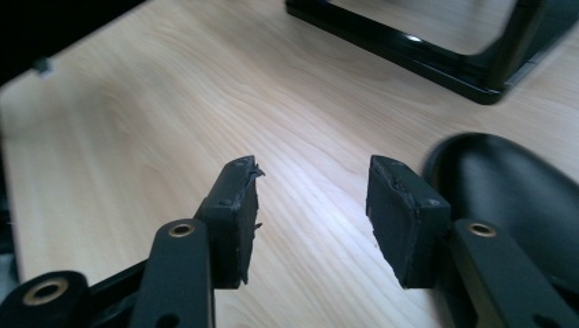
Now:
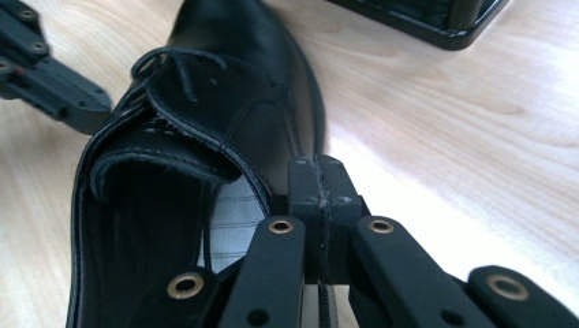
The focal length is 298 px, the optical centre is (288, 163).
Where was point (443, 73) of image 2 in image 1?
[478, 122]
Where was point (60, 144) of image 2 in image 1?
[134, 148]
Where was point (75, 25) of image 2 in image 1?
[154, 53]
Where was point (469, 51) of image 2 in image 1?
[501, 107]
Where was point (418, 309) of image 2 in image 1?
on the gripper
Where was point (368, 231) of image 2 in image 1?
on the gripper
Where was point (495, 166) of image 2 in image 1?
hidden
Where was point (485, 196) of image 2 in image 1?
hidden
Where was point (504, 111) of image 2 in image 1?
hidden
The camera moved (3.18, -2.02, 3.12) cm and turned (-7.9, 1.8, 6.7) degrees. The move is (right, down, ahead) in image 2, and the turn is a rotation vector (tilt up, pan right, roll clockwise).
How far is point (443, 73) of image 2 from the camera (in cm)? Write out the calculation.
Match in image 1: (478, 122)
Lens distortion: small
With the camera's turn undone = (478, 122) rotated by (7.9, -1.8, -6.7) degrees = (463, 58)
Parallax in x = 463 - 443 = 20 px
Pixels from centre = 463 - 288 = 175 px
Depth = (focal length × move right - pixels from centre × move ahead) / parallax = (298 × 3.18 - 175 × 3.12) / 20 = (947.64 - 546) / 20 = 401.64 / 20 = 20.1 cm
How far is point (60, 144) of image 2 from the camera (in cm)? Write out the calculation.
Match in image 1: (134, 148)
Lens distortion: small
With the camera's turn undone = (134, 148) rotated by (7.9, -1.8, -6.7) degrees = (117, 125)
Parallax in x = 117 - 60 = 57 px
Pixels from centre = 117 - 288 = -171 px
Depth = (focal length × move right - pixels from centre × move ahead) / parallax = (298 × 3.18 - (-171) × 3.12) / 57 = (947.64 - (-533.52)) / 57 = 1481.16 / 57 = 26.0 cm
